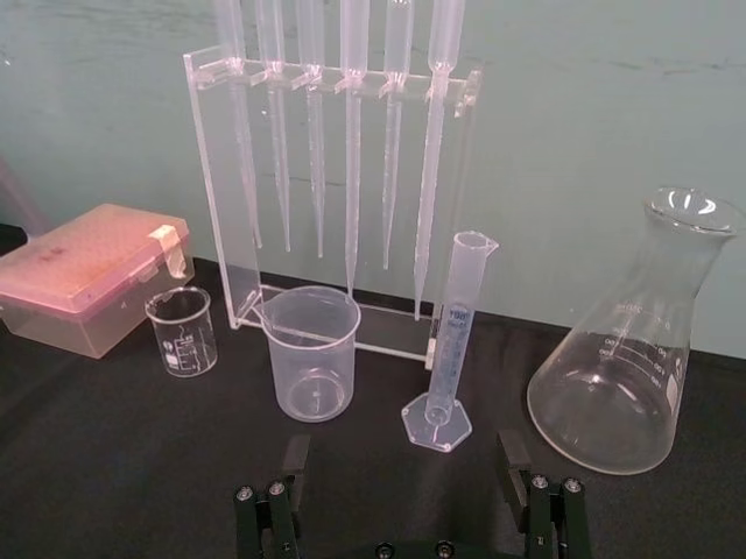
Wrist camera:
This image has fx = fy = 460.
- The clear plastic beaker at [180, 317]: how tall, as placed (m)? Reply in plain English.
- It stands 0.047 m high.
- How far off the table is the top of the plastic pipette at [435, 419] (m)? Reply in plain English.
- It reaches 0.129 m.
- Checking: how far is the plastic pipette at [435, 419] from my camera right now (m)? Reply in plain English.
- Looks like 0.280 m.
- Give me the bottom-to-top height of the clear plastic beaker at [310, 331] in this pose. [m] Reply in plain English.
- It stands 0.065 m high.
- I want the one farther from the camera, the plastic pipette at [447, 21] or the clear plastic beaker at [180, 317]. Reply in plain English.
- It would be the clear plastic beaker.
